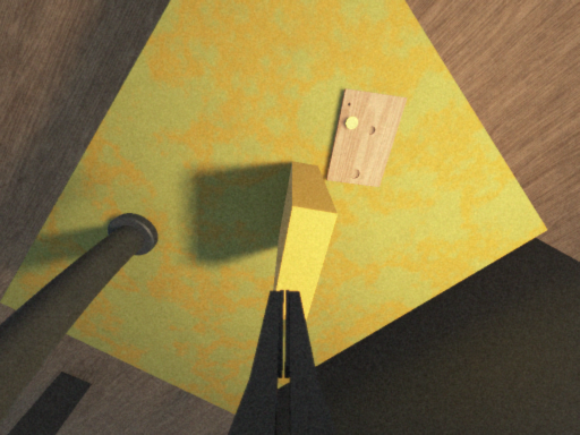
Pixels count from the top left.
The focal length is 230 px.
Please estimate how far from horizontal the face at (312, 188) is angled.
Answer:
90°
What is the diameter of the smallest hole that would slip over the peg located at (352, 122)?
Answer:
18 mm
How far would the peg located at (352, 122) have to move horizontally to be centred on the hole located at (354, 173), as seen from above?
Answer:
86 mm
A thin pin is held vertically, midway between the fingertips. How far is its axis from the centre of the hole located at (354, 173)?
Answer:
116 mm
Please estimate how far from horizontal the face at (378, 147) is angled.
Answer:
0°
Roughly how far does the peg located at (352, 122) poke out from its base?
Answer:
8 mm
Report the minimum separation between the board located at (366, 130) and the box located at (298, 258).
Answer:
19 mm
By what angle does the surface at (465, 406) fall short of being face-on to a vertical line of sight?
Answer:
90°
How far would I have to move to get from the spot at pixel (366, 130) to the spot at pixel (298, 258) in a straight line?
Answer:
251 mm
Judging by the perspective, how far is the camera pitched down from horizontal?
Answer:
64°
